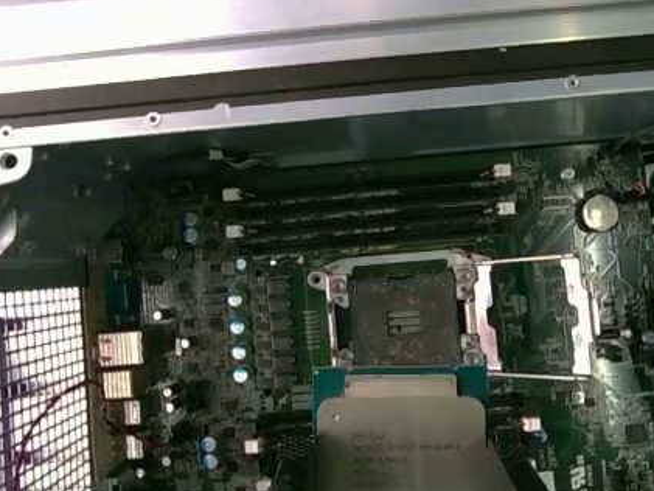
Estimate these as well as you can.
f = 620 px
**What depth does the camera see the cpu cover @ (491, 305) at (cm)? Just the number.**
33.8

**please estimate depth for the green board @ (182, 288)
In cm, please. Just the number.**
35.4

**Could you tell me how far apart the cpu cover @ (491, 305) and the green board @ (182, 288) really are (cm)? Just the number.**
17.3

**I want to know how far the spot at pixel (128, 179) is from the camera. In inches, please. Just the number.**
12.5

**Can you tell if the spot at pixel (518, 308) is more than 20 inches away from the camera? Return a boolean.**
false

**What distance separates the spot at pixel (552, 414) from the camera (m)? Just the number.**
0.336

